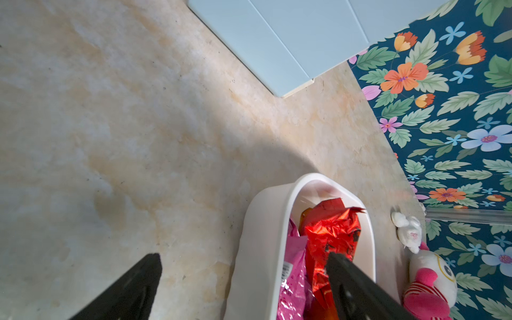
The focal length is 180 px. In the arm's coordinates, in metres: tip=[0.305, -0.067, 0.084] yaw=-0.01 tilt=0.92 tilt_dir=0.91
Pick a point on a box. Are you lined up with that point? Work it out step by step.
Box: at (266, 211)
Where the gripper would land if lowered straight down: (198, 241)
Gap right in the image ≈ 0.042 m
Gap up in the image ≈ 0.021 m
Image right, in the arm's axes = (cos(yaw), sin(yaw)) = (cos(-0.01), sin(-0.01)) = (1.000, -0.010)
Image up, in the arm's axes = (-sin(yaw), cos(yaw)) = (0.010, 1.000)
Move = gap right × image right + gap up × image up = 0.042 × (1.000, -0.010) + 0.021 × (0.010, 1.000) = (0.042, 0.021) m
New position = tip + move = (0.305, -0.067) + (0.042, 0.021) = (0.347, -0.046) m
Distance to move = √(0.042² + 0.021²) = 0.047 m
Lined up (within 0.02 m)? 0.047 ≥ 0.02, so no
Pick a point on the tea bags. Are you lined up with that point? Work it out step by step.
Tea bags: at (332, 232)
Where the gripper would land if lowered straight down: (198, 241)
Gap right in the image ≈ 0.090 m
Gap up in the image ≈ 0.005 m
Image right, in the arm's axes = (cos(yaw), sin(yaw)) = (cos(-0.01), sin(-0.01)) = (1.000, -0.010)
Image up, in the arm's axes = (-sin(yaw), cos(yaw)) = (0.010, 1.000)
Move = gap right × image right + gap up × image up = 0.090 × (1.000, -0.010) + 0.005 × (0.010, 1.000) = (0.090, 0.004) m
New position = tip + move = (0.305, -0.067) + (0.090, 0.004) = (0.395, -0.063) m
Distance to move = √(0.090² + 0.004²) = 0.090 m
Lined up (within 0.02 m)? 0.090 ≥ 0.02, so no
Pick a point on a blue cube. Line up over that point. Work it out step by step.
Blue cube: at (291, 36)
Where the gripper would land if lowered straight down: (198, 241)
Gap right in the image ≈ 0.046 m
Gap up in the image ≈ 0.162 m
Image right, in the arm's axes = (cos(yaw), sin(yaw)) = (cos(-0.01), sin(-0.01)) = (1.000, -0.010)
Image up, in the arm's axes = (-sin(yaw), cos(yaw)) = (0.010, 1.000)
Move = gap right × image right + gap up × image up = 0.046 × (1.000, -0.010) + 0.162 × (0.010, 1.000) = (0.048, 0.162) m
New position = tip + move = (0.305, -0.067) + (0.048, 0.162) = (0.353, 0.095) m
Distance to move = √(0.048² + 0.162²) = 0.169 m
Lined up already (within 0.02 m)? 0.169 ≥ 0.02, so no
